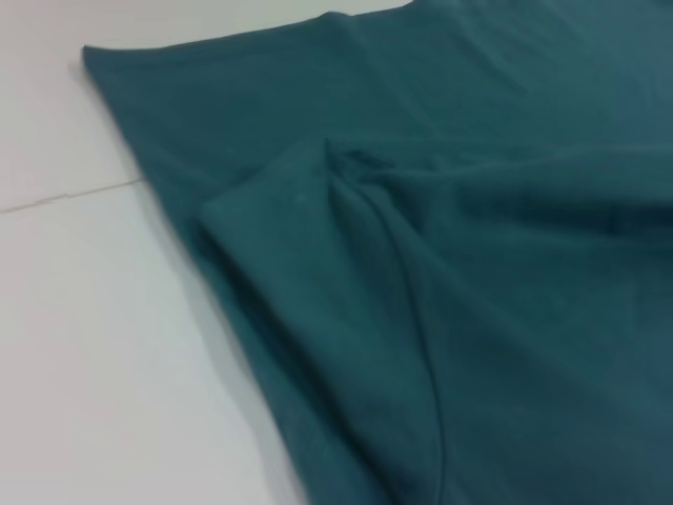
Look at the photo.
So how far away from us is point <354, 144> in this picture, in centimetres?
37.5
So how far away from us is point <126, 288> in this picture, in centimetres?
28.9
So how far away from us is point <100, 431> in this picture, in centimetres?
23.9
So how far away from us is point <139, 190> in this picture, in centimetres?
33.7
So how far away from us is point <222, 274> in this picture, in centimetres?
29.6
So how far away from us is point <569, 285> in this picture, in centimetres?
29.5
